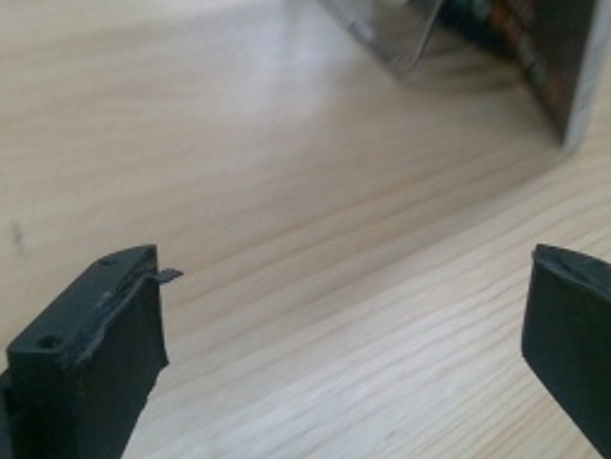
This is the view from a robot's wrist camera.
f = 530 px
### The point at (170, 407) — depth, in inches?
6.2 in.

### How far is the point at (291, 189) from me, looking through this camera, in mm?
221 mm.

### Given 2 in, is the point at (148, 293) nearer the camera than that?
No.

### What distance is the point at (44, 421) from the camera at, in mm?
65 mm.

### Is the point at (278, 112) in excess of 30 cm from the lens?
No.

